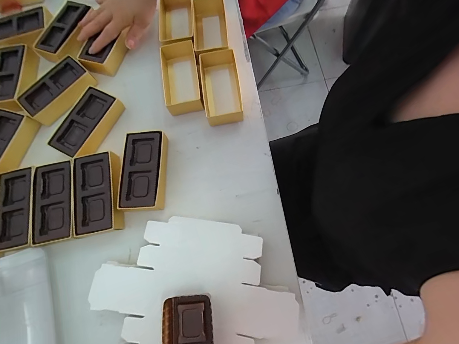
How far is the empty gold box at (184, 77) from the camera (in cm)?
38.2
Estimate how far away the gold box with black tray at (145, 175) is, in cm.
33.8
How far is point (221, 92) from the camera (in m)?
0.356
